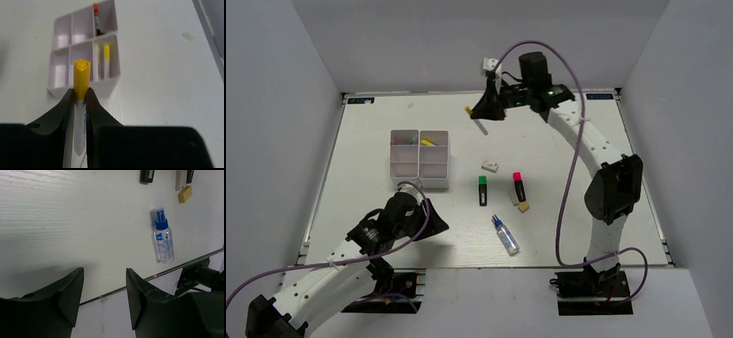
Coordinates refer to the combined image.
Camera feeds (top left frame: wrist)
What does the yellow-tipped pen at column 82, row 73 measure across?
13 millimetres

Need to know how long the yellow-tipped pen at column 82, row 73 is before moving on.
34 millimetres

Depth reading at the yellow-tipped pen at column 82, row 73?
133 millimetres

